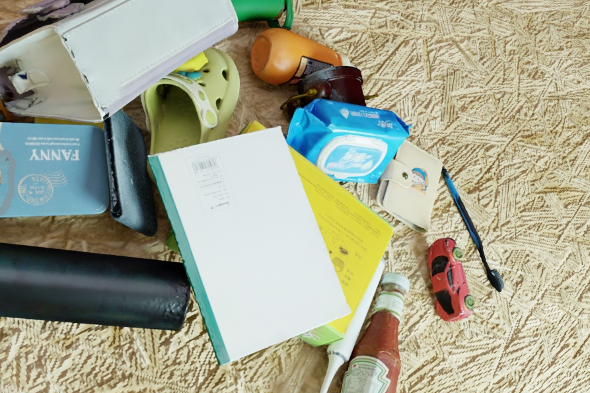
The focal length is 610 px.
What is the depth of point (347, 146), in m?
0.70
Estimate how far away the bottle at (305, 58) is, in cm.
77.2
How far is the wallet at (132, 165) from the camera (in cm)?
59.7
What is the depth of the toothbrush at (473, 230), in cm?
83.5
